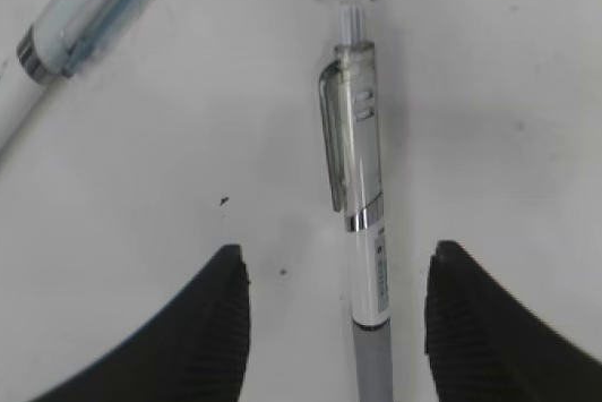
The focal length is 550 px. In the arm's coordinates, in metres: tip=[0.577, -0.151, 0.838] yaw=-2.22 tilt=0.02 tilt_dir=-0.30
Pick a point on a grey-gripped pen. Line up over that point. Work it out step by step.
Grey-gripped pen: at (363, 266)
Going straight down, the gripper lands at: (333, 180)
Gap right in the picture ≈ 0.009 m
Gap up in the picture ≈ -0.027 m
Picture right, in the arm's axes = (cos(yaw), sin(yaw)) = (cos(-2.22), sin(-2.22)) = (-0.605, -0.797)
Picture up, in the arm's axes = (-sin(yaw), cos(yaw)) = (0.797, -0.605)
Move = gap right × picture right + gap up × picture up = 0.009 × (-0.605, -0.797) + (-0.027) × (0.797, -0.605) = (-0.027, 0.009) m
Goal = tip + move = (0.577, -0.151) + (-0.027, 0.009) = (0.550, -0.142) m
Length of the move = √((-0.027)² + 0.009²) = 0.028 m
Already lined up (within 0.02 m)? 0.028 ≥ 0.02, so no
